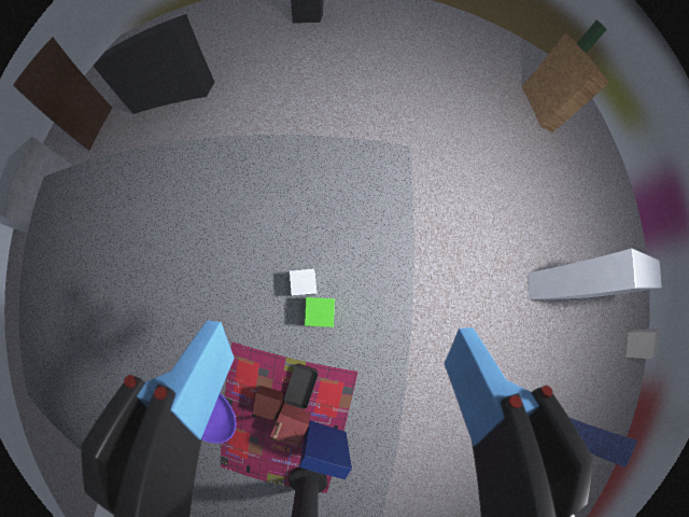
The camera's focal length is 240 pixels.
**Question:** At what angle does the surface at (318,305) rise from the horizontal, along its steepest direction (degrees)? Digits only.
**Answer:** 0

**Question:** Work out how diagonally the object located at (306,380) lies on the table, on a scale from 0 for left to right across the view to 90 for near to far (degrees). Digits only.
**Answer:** 72

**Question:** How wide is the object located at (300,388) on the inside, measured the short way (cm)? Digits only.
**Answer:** 4.7

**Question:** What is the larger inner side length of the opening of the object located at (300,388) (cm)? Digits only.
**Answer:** 8.8

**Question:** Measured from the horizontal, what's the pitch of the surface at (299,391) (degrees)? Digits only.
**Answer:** 0

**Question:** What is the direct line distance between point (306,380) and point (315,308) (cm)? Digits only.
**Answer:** 16.3

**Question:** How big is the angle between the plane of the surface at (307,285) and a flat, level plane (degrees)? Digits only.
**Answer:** 0

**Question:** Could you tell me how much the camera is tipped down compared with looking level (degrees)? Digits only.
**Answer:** 79

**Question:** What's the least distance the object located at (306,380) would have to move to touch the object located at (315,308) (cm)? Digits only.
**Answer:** 8.7

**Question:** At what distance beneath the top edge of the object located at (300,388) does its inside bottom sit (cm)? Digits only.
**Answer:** 1.5

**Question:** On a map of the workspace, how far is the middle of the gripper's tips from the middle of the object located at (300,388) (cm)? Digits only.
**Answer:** 16.9

